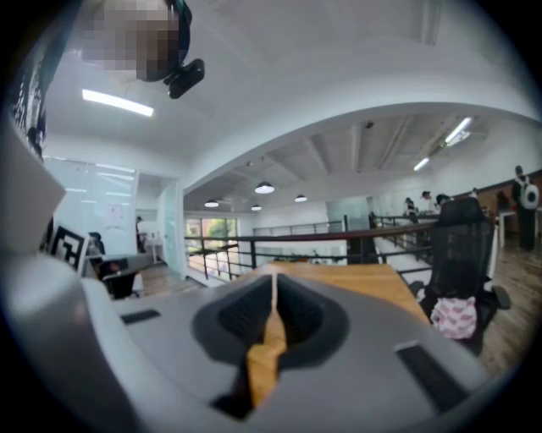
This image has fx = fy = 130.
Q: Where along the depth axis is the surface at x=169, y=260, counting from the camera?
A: 270.1 centimeters.
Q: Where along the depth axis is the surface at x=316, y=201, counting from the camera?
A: 681.3 centimeters.
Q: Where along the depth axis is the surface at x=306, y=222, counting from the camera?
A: 705.7 centimeters.
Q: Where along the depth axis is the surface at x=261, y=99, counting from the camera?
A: 162.1 centimeters.
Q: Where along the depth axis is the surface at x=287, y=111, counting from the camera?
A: 136.1 centimeters.
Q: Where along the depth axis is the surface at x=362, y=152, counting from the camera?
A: 423.0 centimeters.
